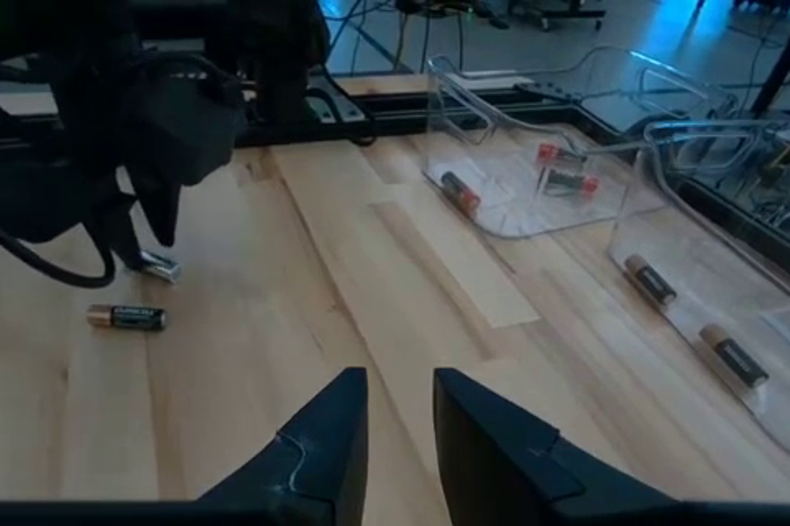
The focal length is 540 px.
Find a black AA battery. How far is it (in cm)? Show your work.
Position in the image: (738, 360)
Opposite edges: (705, 326), (761, 383)
Apparent size = sqrt((761 - 705)**2 + (383 - 326)**2) = 80 px
Actual size ~ 5.2 cm
Distance = focal length * actual size / apparent size = 540 * 5.2 / 80 = 35.1 cm
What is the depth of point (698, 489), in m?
0.293
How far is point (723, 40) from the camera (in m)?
4.018
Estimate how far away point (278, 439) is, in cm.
7.3
